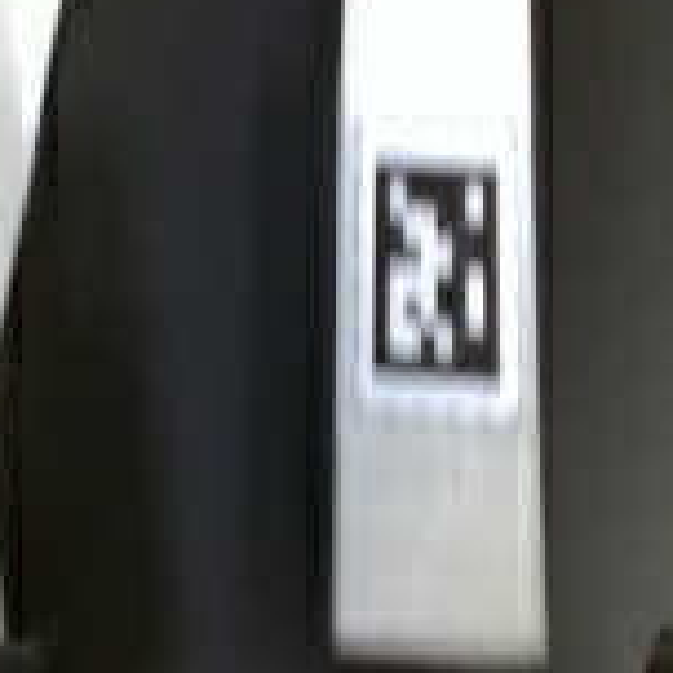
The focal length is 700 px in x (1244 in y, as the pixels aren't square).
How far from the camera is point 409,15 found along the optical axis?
0.377 feet

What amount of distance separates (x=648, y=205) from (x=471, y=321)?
0.191 ft

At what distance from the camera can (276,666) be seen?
13.0cm

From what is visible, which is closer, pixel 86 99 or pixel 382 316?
pixel 382 316

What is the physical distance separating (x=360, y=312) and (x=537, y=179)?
0.055m

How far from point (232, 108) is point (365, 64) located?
1.59 inches

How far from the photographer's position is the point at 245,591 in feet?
0.433

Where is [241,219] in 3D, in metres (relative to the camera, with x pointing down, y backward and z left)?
(-0.013, -0.141, 0.019)

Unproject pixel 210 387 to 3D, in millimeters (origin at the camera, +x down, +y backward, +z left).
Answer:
(6, -137, 25)

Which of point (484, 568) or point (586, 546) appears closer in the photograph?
point (484, 568)

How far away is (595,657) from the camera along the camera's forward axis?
133mm

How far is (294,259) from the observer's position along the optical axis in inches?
5.55

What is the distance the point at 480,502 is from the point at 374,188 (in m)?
0.032

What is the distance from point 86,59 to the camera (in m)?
0.144

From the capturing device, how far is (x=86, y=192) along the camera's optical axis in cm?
14.1

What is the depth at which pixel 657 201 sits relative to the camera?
0.479 ft

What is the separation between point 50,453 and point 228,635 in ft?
0.130

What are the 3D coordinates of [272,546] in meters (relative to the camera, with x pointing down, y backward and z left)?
(0.023, -0.133, 0.012)

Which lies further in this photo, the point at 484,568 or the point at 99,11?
the point at 99,11

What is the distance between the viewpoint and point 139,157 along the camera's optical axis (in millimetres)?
142

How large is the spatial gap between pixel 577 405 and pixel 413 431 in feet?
0.161
